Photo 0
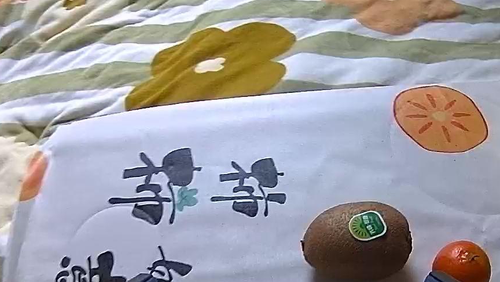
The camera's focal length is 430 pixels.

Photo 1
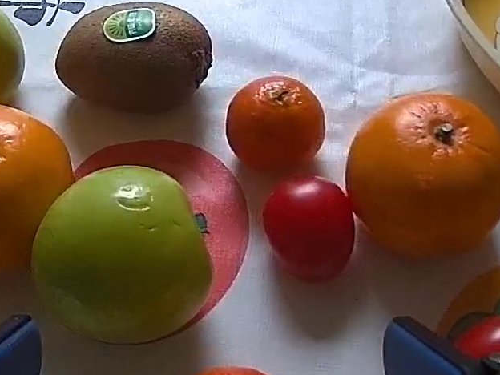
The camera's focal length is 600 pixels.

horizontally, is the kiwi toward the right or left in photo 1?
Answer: left
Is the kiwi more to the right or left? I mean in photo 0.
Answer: right
